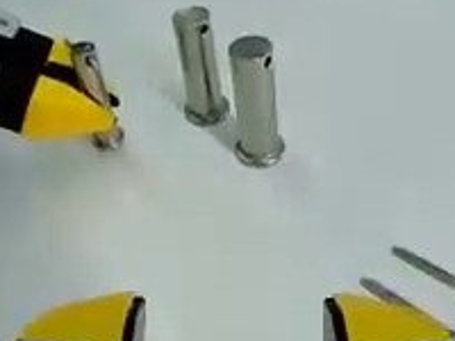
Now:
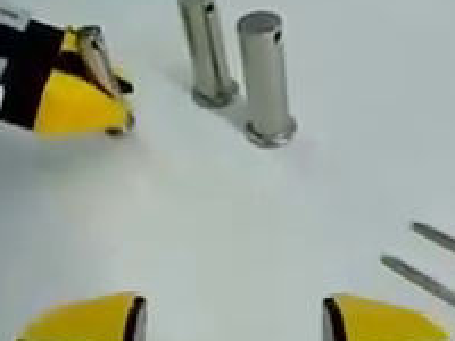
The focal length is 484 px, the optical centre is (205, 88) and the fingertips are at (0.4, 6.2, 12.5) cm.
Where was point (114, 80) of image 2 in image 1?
[106, 94]
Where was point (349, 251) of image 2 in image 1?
[332, 270]
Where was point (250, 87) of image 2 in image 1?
[240, 107]
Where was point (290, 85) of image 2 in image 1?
[278, 108]
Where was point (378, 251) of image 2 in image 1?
[359, 273]
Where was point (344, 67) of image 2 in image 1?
[336, 87]
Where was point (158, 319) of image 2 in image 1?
[155, 322]
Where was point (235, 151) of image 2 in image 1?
[224, 168]
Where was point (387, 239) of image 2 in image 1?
[368, 262]
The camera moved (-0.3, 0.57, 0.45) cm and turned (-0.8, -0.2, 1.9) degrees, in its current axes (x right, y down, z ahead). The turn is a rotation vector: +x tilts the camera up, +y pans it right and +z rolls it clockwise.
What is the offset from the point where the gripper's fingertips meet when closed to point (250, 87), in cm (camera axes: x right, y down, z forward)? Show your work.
In image 1: (240, 107)
Lens distortion: small
With the camera's turn undone = (240, 107) rotated by (0.8, 0.2, -1.9) degrees = (242, 99)
Disparity in y = 99 - 87 = 12 px
Pixels from centre = 99 - 88 = 11 px
Depth = (focal length × move down - pixels from centre × move ahead) / disparity = (484 × 0.57 - 11 × 0.45) / 12 = (275.88 - 4.95) / 12 = 270.93 / 12 = 22.6 cm
Right of the camera = (x - centre x) × depth / focal length = (250 - 205) × 22.6 / 484 = 2.1 cm
Down from the camera = (y - centre y) × depth / focal length = (87 - 88) × 22.6 / 484 = 0.0 cm
From the fingertips = (right, down, depth) - fingertips = (2.1, 0.0, 22.6) - (0.4, 6.2, 12.5) = (1.7, -6.2, 10.1) cm
Is that point where the fingertips would close? no
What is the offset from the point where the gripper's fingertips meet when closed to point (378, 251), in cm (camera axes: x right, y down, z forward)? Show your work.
In image 1: (359, 273)
Lens distortion: too large to triangulate
Depth by eye ≈ 17.8 cm
Right of the camera ≈ 7.0 cm
Down from the camera ≈ 6.6 cm
From the fingertips = (right, down, depth) - fingertips = (7.0, 6.6, 17.8) - (0.4, 6.2, 12.5) = (6.6, 0.4, 5.3) cm
Is that point where the fingertips would close? no
